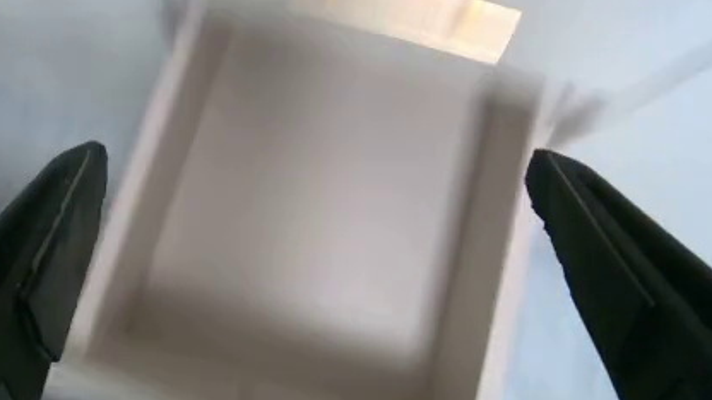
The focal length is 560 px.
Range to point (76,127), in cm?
93.6
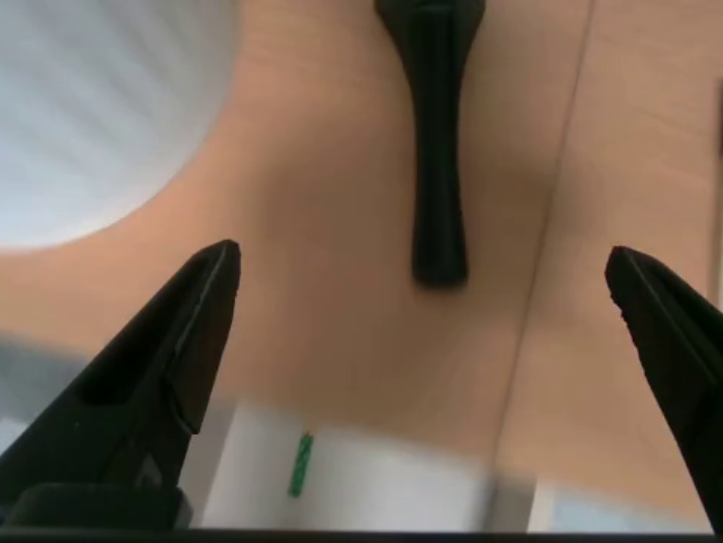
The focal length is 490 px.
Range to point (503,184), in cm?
21.4
